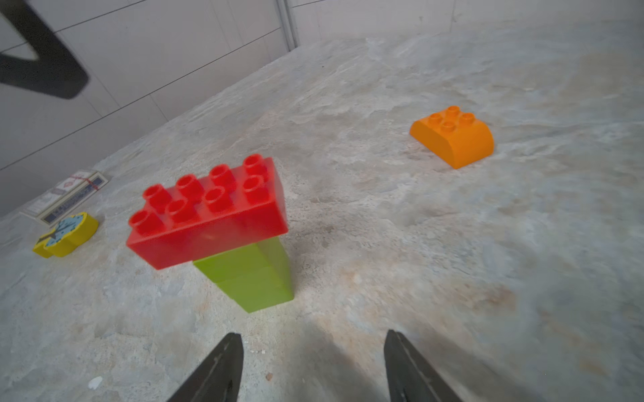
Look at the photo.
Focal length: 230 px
Measure the width of the rounded orange brick at 453,139 from the image. Roughly is fine. Use a full sentence. The width across the rounded orange brick at 453,139 works out to 5cm.
Please tell me the depth of the small card box at 66,193 as seen from the camera. Roughly is fine. Use a full sentence. The depth at the small card box at 66,193 is 32cm.
What's the distance to the long red studded plastic brick at 209,212 from the camera position? Roughly is fine. Use a full sentence. The camera sees the long red studded plastic brick at 209,212 at a depth of 9cm.
